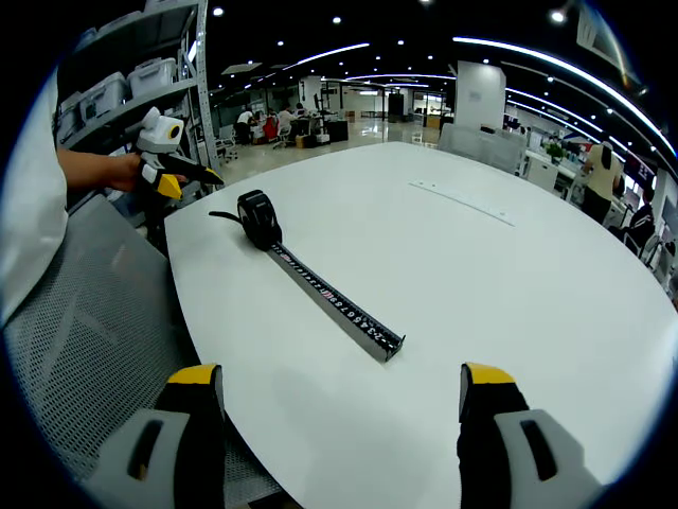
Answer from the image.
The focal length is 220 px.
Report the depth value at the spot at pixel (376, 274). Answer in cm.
29.3 cm.
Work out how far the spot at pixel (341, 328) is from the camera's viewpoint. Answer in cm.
23.1 cm.
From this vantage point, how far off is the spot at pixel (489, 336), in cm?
20.6 cm.
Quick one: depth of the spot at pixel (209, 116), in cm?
74.6 cm.
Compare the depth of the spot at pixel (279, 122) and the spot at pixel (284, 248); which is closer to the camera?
The spot at pixel (284, 248).
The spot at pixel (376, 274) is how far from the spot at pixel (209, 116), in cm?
108.0 cm.
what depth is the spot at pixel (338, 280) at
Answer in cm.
28.7 cm.
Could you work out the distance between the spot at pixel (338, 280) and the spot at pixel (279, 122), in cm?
506.7 cm.
